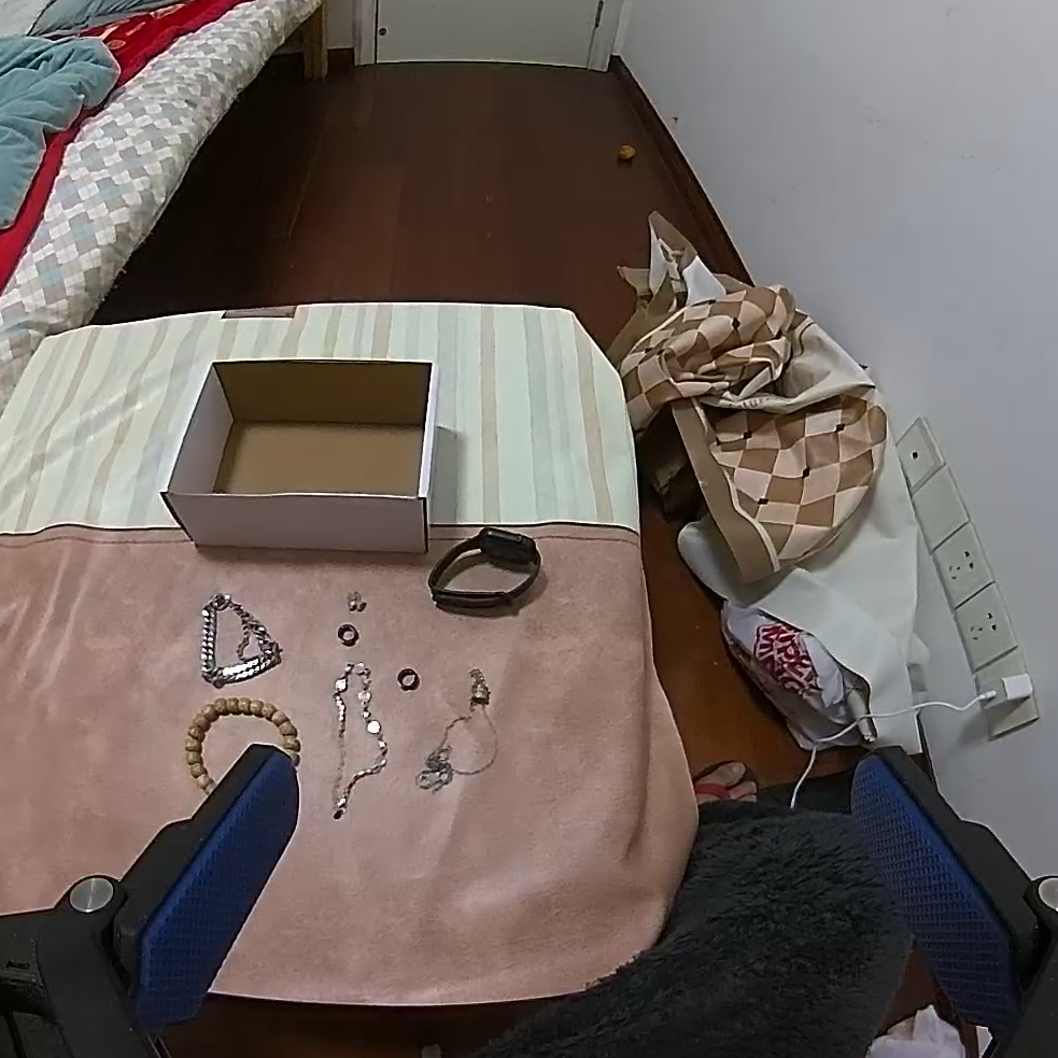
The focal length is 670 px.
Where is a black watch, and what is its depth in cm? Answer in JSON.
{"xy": [510, 551], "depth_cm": 44.3}
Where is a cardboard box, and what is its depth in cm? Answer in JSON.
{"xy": [295, 454], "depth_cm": 47.0}
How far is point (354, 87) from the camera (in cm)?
167.5
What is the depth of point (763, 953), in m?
0.285
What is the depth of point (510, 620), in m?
0.438
